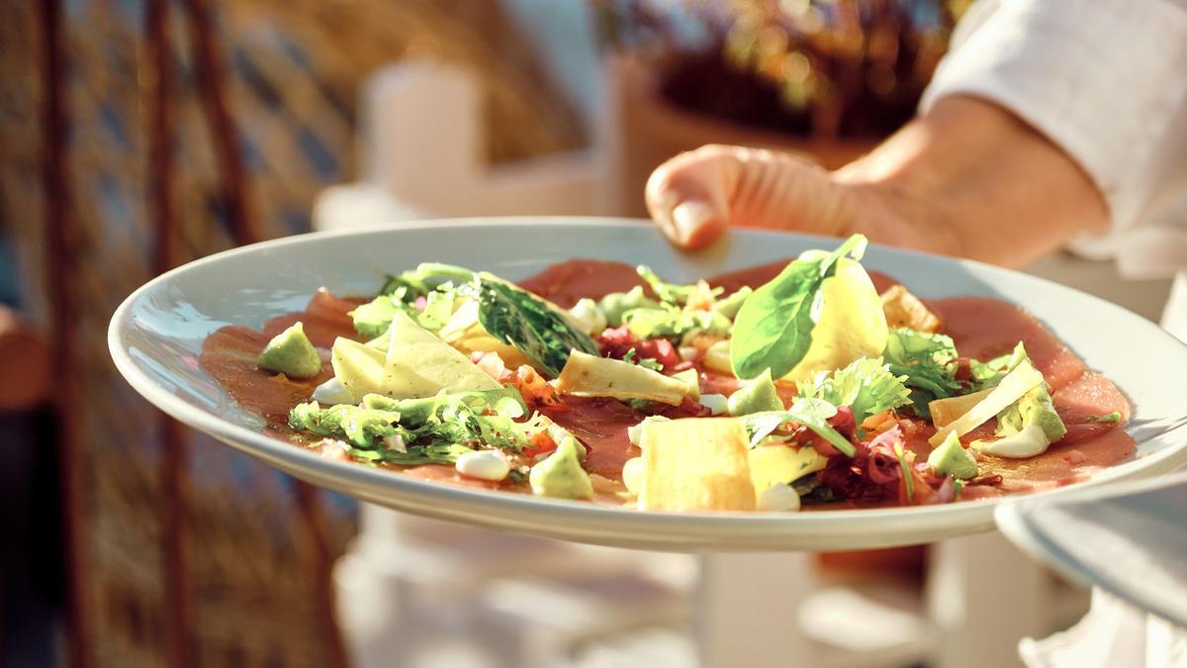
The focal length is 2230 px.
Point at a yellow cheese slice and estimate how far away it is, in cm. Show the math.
Pixel: (617, 380)
Edge pixels: (560, 371), (698, 389)
Size in the image = sqrt((698 - 560)^2 + (389 - 371)^2) = 139 px
True size: about 3.5 cm
Depth = focal length * true size / size in the image = 2230 * 3.5 / 139 = 56.2 cm
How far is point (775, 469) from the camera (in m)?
0.507
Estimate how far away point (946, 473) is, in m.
0.514
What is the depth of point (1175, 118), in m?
0.789
